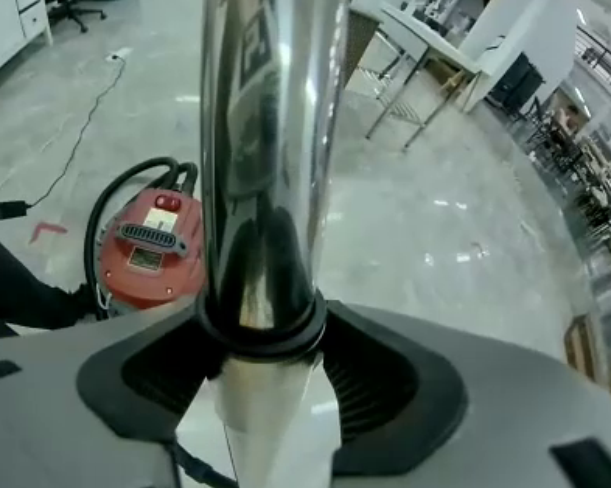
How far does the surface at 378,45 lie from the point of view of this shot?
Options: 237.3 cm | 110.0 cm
237.3 cm
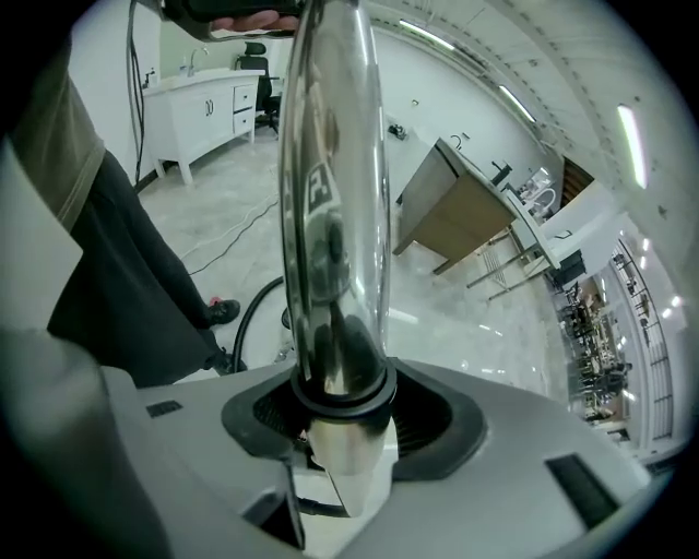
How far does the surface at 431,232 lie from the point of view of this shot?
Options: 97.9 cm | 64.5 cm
97.9 cm
